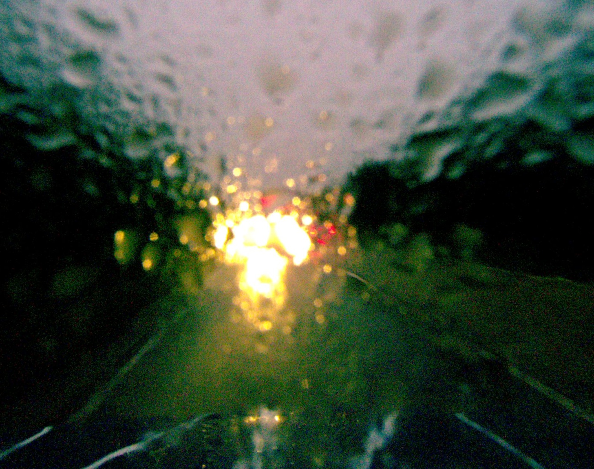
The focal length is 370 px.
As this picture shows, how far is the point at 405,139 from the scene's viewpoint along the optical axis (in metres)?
34.9

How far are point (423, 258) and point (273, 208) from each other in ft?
141

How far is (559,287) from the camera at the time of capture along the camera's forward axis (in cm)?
838

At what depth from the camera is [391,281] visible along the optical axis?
394 inches

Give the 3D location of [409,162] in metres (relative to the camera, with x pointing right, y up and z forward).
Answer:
(9.13, 5.94, 31.27)

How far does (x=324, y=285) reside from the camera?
378 inches

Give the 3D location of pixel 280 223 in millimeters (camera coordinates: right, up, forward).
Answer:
(-2763, 1769, 56826)

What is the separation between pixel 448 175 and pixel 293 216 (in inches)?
1330

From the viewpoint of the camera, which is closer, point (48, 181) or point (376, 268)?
point (376, 268)

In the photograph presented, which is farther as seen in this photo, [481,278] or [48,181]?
[48,181]

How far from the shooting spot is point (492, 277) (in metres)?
10.0

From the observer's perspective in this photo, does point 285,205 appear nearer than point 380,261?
No

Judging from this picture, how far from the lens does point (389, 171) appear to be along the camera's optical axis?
3171 centimetres

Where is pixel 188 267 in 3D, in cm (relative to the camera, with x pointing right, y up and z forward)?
(-422, -125, 1401)

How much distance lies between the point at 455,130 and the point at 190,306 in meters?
22.6

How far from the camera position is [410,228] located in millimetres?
27692

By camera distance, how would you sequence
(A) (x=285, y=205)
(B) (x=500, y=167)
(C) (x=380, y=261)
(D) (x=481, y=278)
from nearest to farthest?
1. (D) (x=481, y=278)
2. (C) (x=380, y=261)
3. (B) (x=500, y=167)
4. (A) (x=285, y=205)

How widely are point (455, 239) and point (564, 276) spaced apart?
1158cm

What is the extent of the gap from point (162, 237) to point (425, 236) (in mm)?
17013

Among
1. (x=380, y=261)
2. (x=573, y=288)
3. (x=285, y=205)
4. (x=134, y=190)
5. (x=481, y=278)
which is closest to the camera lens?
(x=573, y=288)

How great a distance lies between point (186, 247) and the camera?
34.2 m

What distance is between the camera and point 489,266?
11.7 m

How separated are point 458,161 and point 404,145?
1120cm
